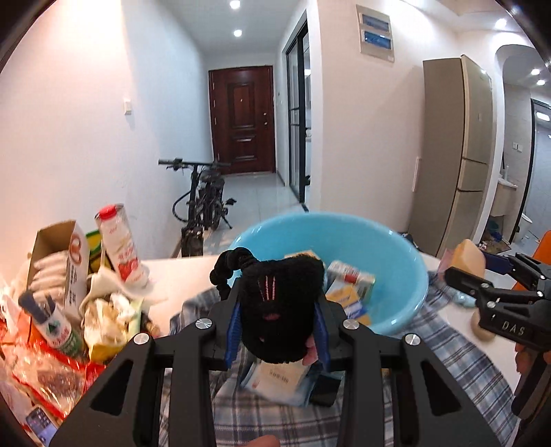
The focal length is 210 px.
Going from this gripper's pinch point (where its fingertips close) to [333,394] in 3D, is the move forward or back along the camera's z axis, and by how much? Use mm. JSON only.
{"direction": "forward", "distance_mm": 61}

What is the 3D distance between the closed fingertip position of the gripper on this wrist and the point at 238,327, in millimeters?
47

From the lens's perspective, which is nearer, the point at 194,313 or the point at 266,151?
the point at 194,313

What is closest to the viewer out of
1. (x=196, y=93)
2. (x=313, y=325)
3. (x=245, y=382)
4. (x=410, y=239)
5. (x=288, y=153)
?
(x=313, y=325)

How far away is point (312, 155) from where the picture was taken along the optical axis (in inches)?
63.74

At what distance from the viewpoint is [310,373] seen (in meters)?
0.234

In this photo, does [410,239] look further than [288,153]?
No

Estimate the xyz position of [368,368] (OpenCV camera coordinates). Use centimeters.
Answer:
(3.0, 4.4, 5.1)

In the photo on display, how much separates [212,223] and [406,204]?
1.771 metres

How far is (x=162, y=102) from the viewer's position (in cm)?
135.9

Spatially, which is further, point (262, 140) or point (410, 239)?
point (262, 140)

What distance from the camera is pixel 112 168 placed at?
83.6 centimetres

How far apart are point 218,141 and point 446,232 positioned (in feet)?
12.291

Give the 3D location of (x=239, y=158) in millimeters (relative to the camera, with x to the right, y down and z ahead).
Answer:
(-664, -1353, 3806)

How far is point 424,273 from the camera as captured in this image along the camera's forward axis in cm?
23.4

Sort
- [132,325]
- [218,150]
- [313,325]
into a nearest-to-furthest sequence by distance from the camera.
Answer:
1. [313,325]
2. [132,325]
3. [218,150]

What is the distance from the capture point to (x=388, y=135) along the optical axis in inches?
53.83

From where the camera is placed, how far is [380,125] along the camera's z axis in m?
1.326

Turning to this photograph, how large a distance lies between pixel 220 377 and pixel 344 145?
153.2cm

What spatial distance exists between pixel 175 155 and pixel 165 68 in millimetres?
886

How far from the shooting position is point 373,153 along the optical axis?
4.698 ft

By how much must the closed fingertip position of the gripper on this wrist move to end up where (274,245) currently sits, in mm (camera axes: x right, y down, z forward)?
(1, -6, 268)

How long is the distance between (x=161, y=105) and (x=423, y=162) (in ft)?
7.460

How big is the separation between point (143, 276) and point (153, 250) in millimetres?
1067

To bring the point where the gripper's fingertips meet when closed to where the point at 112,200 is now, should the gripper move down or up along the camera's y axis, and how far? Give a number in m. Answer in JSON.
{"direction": "up", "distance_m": 0.185}

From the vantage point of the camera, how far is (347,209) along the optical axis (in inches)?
64.63

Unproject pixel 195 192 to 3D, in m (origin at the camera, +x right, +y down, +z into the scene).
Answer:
(-0.508, -0.242, 1.276)
